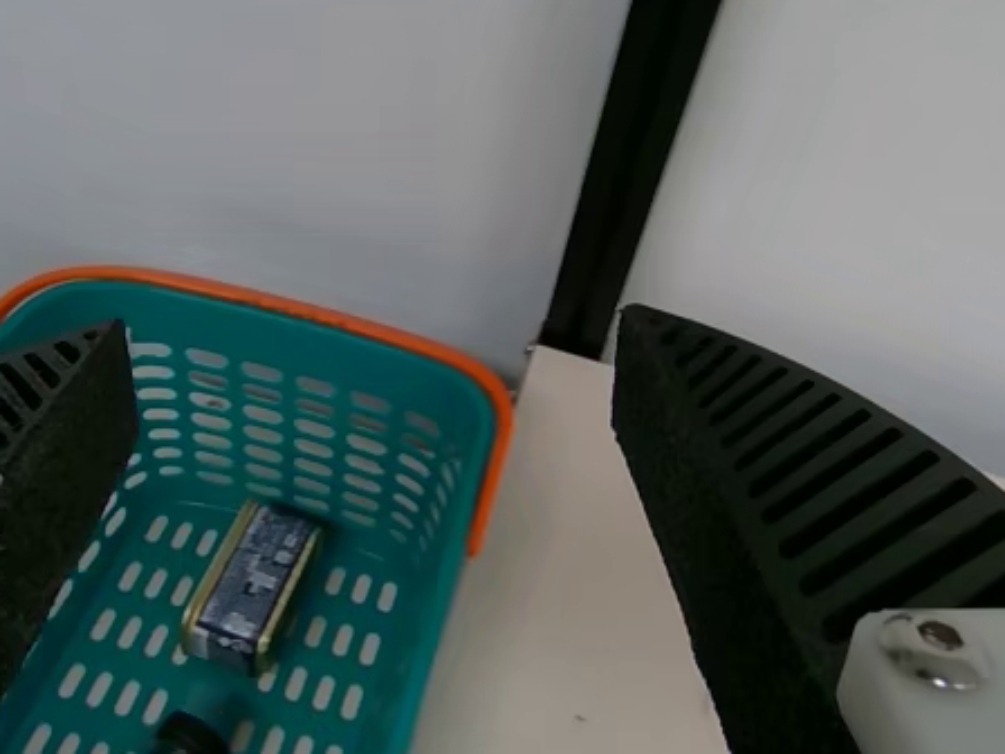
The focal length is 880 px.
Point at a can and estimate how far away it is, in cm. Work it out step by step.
Location: (254, 584)
Edges: (214, 660), (284, 505)
Apparent size = sqrt((284 - 214)^2 + (660 - 505)^2) = 170 px
Physical size ≈ 9.8 cm
Depth = focal length * physical size / apparent size = 880 * 9.8 / 170 = 50.7 cm
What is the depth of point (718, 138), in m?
0.46
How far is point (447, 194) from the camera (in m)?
0.54
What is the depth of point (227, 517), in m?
0.58
